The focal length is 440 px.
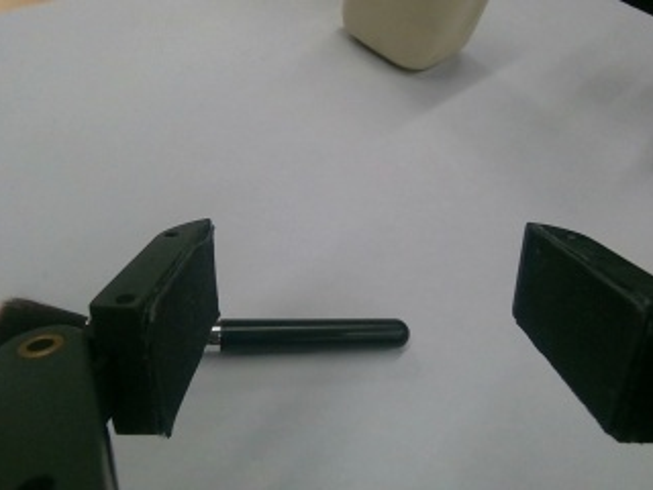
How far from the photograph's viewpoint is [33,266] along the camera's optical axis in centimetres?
17.6

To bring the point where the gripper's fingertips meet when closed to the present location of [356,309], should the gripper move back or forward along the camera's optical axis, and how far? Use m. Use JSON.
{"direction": "forward", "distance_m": 0.081}

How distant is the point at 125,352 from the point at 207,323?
0.025m

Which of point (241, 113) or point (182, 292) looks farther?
point (241, 113)

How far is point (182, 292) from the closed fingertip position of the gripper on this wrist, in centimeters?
4.7

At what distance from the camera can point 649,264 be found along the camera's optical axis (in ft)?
0.808

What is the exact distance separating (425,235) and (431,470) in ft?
0.363

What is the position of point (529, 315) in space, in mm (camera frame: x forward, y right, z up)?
(98, 45, -15)

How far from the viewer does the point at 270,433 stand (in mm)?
155

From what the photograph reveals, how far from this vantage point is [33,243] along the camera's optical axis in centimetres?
18.2

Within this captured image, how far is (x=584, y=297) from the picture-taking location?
0.266ft

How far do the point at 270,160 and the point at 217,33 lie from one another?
12.7cm

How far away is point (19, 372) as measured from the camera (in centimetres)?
6.2

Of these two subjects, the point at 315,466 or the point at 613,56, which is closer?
the point at 315,466

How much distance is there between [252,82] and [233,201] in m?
0.101

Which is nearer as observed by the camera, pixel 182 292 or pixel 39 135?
pixel 182 292

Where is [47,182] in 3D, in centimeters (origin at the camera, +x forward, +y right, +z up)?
(20.2, -12.9, 2.9)

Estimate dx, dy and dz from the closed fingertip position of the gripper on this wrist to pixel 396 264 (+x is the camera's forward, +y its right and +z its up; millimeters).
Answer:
(100, 25, -7)

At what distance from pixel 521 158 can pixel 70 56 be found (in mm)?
283

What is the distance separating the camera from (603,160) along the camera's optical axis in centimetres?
29.9

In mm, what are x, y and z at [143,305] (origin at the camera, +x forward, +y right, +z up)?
(69, -29, -9)

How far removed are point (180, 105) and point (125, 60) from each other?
2.12 inches

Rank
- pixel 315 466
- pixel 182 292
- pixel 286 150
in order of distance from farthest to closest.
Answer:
pixel 286 150 → pixel 315 466 → pixel 182 292

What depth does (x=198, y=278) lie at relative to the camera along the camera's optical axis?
0.296 ft

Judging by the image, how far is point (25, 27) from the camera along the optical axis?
0.880 feet

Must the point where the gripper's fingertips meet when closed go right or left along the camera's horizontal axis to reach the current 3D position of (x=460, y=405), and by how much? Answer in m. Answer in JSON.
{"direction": "right", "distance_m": 0.044}

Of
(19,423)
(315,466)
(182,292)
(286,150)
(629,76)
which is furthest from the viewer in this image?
(629,76)
